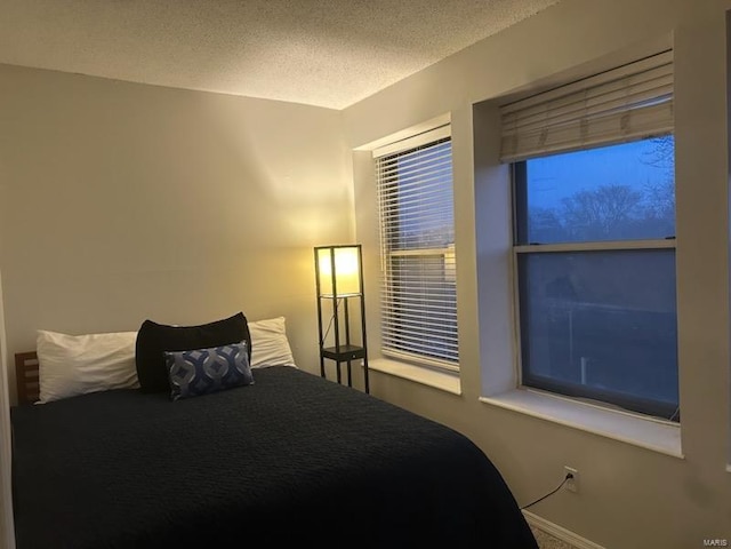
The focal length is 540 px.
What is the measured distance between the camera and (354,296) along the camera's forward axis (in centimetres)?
353

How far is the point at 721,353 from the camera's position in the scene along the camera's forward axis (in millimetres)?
1783

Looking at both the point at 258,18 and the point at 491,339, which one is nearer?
the point at 258,18

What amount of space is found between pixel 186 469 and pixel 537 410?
1572 mm

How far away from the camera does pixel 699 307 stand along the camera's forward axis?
1831 mm

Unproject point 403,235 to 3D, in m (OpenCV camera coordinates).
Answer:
(0.26, -0.27, 3.63)

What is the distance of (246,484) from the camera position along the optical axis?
158 cm

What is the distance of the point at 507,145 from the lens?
8.95 ft

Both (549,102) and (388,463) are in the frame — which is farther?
(549,102)

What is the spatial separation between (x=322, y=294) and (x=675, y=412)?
209 centimetres

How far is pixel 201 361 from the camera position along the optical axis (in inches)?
103

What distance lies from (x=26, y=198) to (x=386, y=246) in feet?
7.02

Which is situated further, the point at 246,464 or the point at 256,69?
the point at 256,69

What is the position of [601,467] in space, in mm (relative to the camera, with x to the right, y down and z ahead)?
(965, 787, 2193)

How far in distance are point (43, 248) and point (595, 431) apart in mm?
2779

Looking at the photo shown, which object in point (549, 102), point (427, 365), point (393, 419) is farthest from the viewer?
point (427, 365)

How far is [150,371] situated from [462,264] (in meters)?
1.66

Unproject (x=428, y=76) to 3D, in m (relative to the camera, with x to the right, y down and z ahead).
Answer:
(0.35, -1.09, 2.94)

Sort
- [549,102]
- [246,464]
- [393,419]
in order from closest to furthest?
[246,464]
[393,419]
[549,102]

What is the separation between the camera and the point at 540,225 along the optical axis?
8.86ft

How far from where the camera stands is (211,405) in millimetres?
2393

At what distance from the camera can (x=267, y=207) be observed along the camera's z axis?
11.4 feet

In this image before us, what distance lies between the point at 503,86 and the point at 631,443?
1634mm
